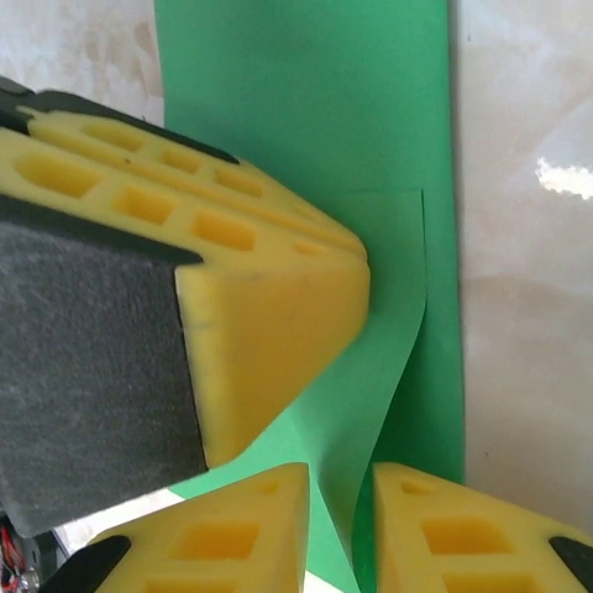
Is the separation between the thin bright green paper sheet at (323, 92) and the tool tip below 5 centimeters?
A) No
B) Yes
A

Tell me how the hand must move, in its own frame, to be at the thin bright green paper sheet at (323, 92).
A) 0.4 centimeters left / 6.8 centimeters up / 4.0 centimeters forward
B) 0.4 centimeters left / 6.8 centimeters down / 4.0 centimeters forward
A

